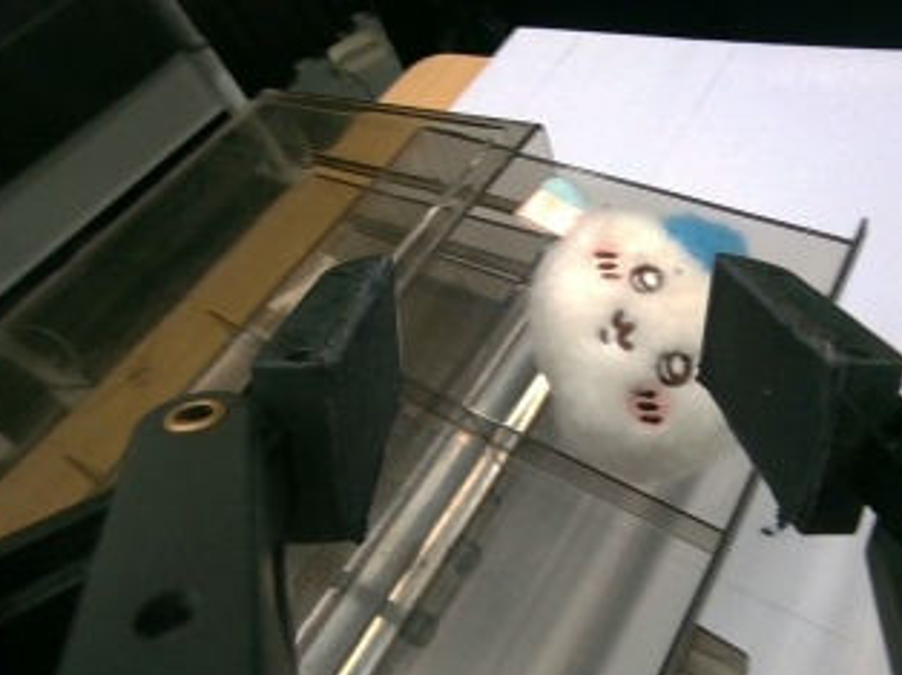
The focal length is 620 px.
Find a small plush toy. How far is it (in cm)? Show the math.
Position in the image: (624, 271)
Edge pixels: (624, 474), (640, 213)
Span in pixels = √((640 - 624)² + (474 - 213)²) = 261 px
Real span ≈ 6.0 cm
Depth = focal length · real span / span in pixels = 620 · 6.0 / 261 = 14.3 cm
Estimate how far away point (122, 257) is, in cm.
22.5
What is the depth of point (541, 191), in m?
0.164
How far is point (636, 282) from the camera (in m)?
0.136
